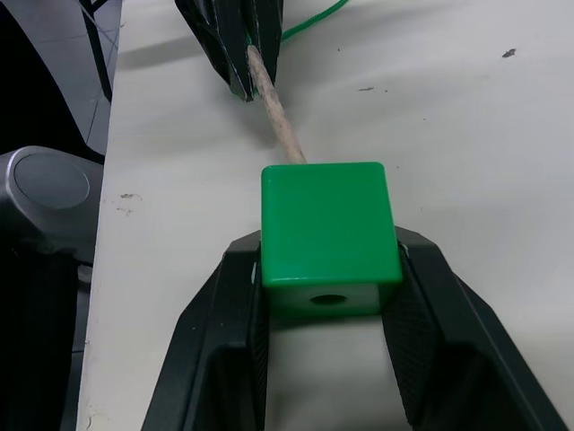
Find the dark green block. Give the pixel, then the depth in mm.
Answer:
(328, 236), 72 mm

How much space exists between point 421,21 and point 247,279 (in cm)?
14.5

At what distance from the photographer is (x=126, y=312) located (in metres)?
0.094

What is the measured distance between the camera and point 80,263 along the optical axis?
0.301m

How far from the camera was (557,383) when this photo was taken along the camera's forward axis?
77mm

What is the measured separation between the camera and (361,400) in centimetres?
7.9

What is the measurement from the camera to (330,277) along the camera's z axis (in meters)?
0.068

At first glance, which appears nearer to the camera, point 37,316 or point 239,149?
point 239,149

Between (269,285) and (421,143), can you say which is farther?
(421,143)

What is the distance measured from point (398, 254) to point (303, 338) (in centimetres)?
3.3

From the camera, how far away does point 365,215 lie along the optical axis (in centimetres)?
7.4

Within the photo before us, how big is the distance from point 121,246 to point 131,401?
44mm

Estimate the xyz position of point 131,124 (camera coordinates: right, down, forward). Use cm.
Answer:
(-6.0, -3.4, 13.6)

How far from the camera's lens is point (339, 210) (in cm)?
7.5

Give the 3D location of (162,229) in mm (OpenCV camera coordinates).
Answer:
(-38, 5, 108)

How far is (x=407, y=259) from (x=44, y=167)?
308mm

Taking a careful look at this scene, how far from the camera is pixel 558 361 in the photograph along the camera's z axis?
0.080m
